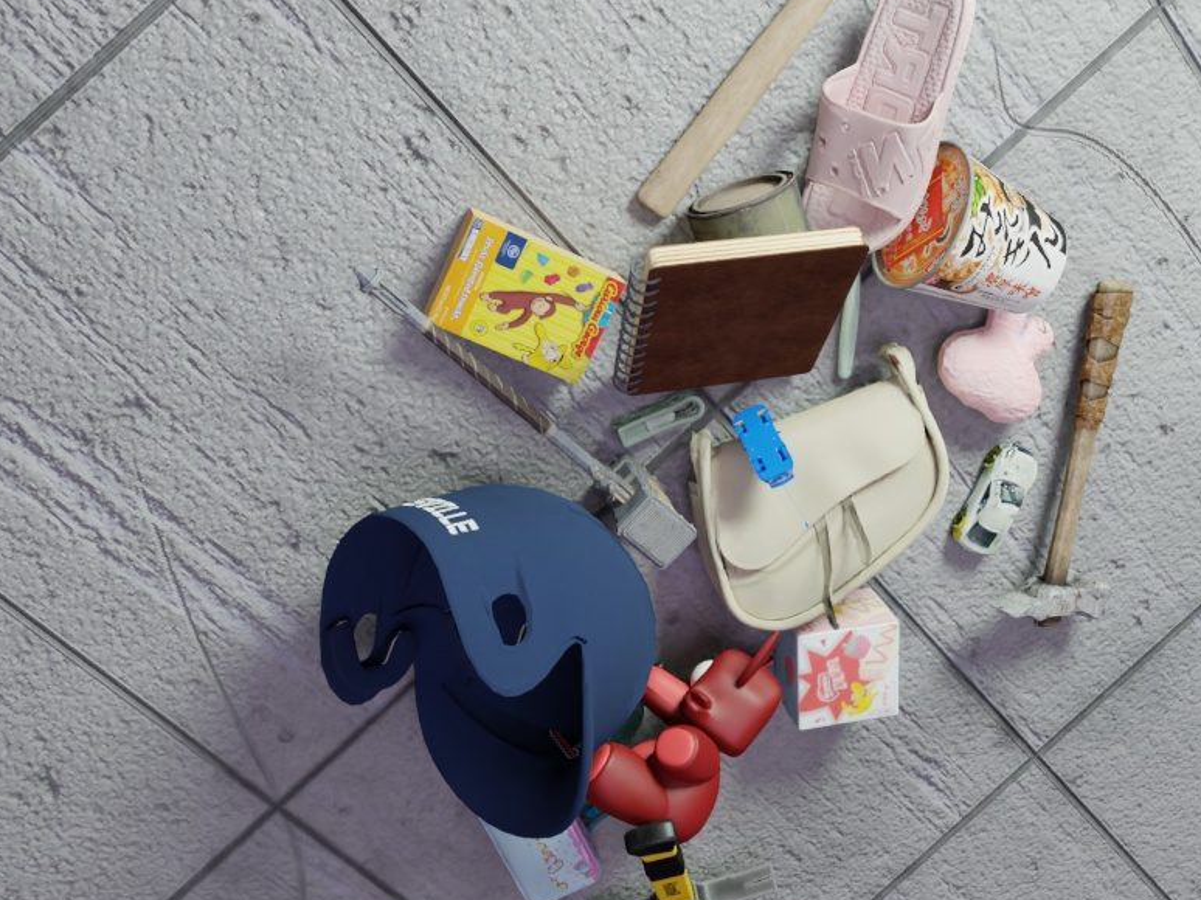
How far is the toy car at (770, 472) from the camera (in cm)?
114.6
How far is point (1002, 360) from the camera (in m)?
1.201
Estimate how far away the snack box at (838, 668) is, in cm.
125.8
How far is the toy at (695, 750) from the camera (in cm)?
119.1
